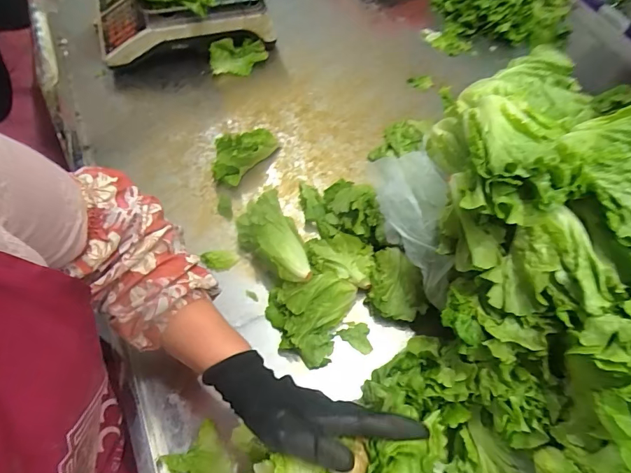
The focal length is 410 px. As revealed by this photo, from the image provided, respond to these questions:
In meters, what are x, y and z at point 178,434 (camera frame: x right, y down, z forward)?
(-0.157, 0.227, 0.468)

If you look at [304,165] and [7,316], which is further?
[304,165]

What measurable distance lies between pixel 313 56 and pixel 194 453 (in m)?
0.690

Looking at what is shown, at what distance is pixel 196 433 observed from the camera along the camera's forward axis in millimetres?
458

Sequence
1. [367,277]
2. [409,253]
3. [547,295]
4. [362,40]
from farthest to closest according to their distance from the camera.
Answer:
[362,40]
[367,277]
[409,253]
[547,295]

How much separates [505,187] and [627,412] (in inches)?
7.56

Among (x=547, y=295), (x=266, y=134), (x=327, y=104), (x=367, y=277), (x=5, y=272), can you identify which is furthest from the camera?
(x=327, y=104)

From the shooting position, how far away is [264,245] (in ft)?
1.745

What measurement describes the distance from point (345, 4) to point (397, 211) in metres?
0.643

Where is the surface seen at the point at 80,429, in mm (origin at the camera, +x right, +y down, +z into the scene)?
(-159, 131, 278)

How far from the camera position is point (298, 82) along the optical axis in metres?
0.747

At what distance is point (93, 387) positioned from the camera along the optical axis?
0.953ft

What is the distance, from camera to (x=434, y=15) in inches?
35.27

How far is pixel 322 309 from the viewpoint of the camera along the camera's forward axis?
0.519 meters

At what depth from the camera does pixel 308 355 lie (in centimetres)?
50.0

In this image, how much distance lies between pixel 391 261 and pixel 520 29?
589 mm

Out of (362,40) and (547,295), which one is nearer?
(547,295)

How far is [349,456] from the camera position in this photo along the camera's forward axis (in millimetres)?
295

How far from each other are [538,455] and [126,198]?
44.0 cm

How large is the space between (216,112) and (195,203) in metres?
0.196

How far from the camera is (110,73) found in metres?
0.738

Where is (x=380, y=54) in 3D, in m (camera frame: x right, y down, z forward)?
(0.130, -0.366, 0.813)
